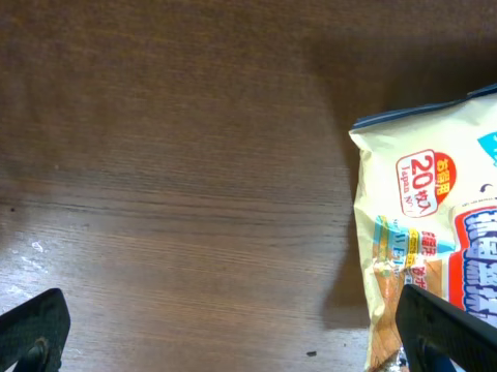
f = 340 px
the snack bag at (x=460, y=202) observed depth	19.0 cm.
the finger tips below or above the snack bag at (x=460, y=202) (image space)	Below.
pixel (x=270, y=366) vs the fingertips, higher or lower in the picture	Lower.
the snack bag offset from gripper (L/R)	Right by 12.9 cm.
